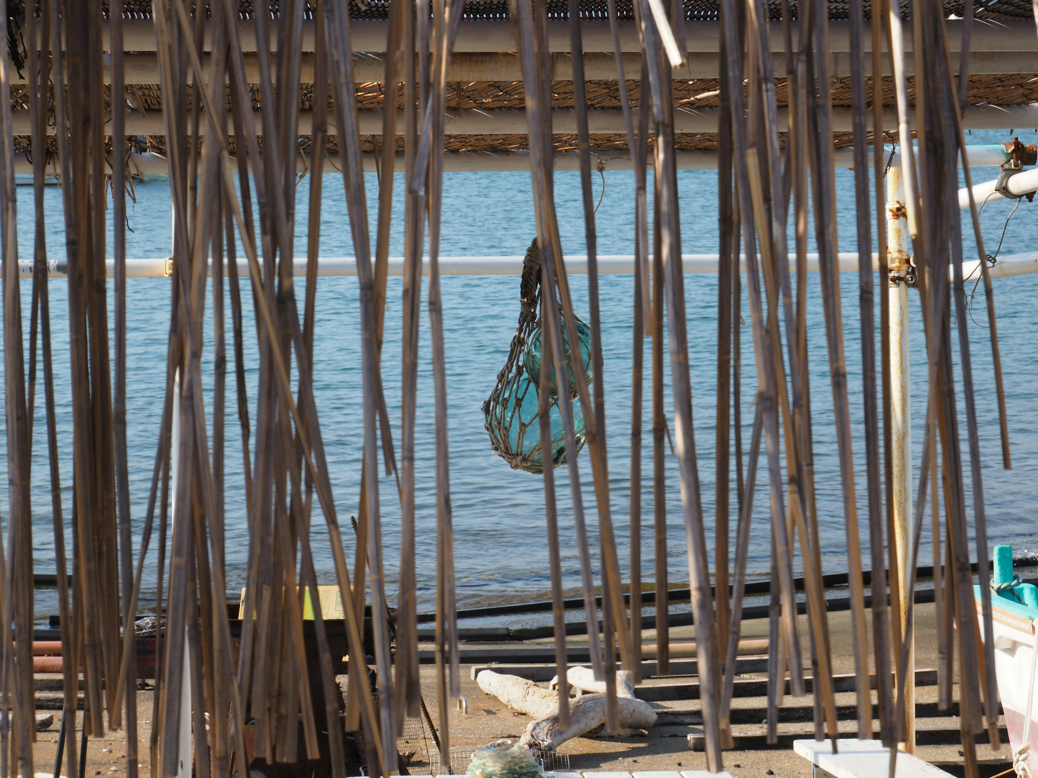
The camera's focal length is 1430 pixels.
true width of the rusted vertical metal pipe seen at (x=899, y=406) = 5 centimetres
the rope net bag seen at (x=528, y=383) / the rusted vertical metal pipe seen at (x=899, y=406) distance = 112 centimetres
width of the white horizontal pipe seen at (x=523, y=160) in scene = 4 centimetres
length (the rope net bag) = 66 centimetres
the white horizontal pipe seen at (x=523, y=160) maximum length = 295 centimetres
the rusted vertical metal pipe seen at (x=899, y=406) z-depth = 419 centimetres
